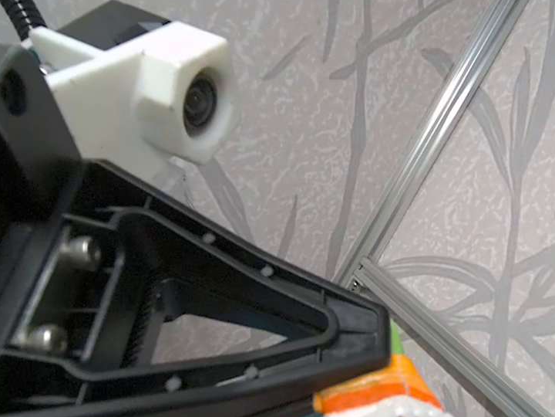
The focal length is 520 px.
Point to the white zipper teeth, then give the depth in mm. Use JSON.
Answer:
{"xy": [409, 413], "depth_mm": 107}

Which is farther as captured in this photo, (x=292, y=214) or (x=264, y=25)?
(x=292, y=214)

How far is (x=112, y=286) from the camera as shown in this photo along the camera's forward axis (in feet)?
0.409

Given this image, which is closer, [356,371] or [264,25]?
[356,371]

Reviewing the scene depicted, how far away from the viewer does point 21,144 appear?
121mm

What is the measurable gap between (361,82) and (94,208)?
2.022 feet

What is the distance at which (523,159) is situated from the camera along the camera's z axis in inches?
26.45

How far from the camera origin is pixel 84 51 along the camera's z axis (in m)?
0.179

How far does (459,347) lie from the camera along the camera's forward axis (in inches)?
24.39

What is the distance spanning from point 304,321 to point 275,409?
0.022m

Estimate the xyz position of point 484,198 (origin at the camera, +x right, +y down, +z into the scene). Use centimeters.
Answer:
(28.9, -1.5, 69.8)

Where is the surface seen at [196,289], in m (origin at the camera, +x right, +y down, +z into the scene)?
(-0.019, 0.020, 0.142)

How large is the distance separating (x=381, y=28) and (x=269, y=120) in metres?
0.183

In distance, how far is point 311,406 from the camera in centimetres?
11.5

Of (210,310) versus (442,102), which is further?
(442,102)

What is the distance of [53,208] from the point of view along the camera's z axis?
12.9 cm

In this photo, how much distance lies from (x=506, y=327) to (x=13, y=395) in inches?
24.24

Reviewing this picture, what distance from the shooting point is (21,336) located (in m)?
0.109
